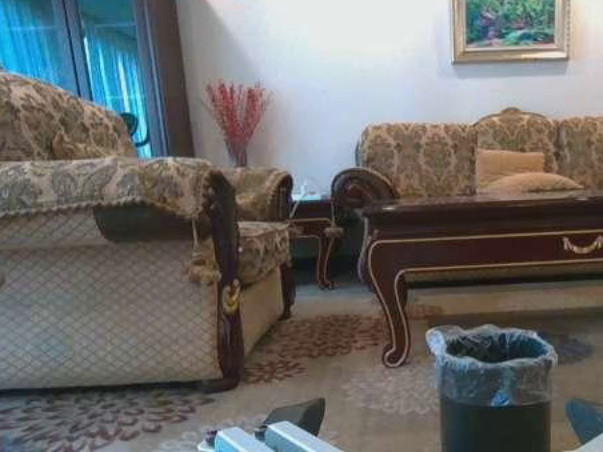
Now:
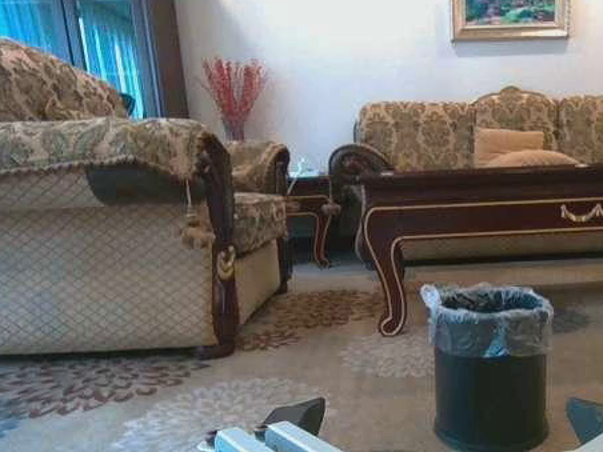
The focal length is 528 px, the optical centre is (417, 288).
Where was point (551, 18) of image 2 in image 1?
[551, 40]
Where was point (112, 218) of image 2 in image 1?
[119, 254]
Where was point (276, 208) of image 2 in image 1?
[280, 237]
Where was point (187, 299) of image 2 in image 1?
[192, 334]
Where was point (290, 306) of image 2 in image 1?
[293, 332]
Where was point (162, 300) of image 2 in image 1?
[167, 335]
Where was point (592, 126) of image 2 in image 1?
[593, 147]
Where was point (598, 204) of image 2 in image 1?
[600, 236]
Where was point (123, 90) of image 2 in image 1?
[126, 109]
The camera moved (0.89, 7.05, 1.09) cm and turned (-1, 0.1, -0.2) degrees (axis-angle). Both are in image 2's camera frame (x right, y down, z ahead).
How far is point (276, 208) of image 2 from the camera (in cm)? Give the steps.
Same point in image 1: (280, 237)
Lens distortion: small
With the camera's turn undone = (280, 237) rotated by (1, -0.1, 0.2) degrees = (279, 227)
Shift in y = 227 - 208 = 19 px
Pixels from centre = 227 - 288 = -61 px
Depth = (focal length × move down - pixels from centre × move ahead) / shift = (528 × 7.05 - (-61) × 1.09) / 19 = (3722.4 - (-66.49)) / 19 = 3788.89 / 19 = 199.4 cm
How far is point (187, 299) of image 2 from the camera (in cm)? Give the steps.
Same point in image 1: (192, 334)
Lens distortion: small
With the camera's turn undone = (192, 334) rotated by (1, -0.1, 0.2) degrees = (191, 324)
Shift in y = 324 - 299 = 25 px
Pixels from centre = 324 - 288 = 36 px
Depth = (focal length × move down - pixels from centre × move ahead) / shift = (528 × 7.05 - 36 × 1.09) / 25 = (3722.4 - 39.24) / 25 = 3683.16 / 25 = 147.3 cm
